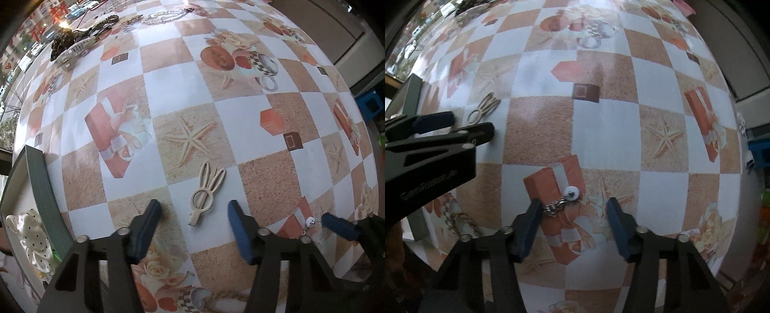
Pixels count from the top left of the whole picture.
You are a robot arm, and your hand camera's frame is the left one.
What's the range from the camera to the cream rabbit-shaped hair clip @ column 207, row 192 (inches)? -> ~4.8 inches
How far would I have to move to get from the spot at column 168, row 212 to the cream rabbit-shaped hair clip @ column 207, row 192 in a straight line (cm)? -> ~3.8 centimetres
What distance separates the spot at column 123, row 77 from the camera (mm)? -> ~145 millimetres
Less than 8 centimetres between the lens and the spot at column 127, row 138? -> No
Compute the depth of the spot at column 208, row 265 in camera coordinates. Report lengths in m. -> ~0.115 metres
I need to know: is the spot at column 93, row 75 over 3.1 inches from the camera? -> Yes
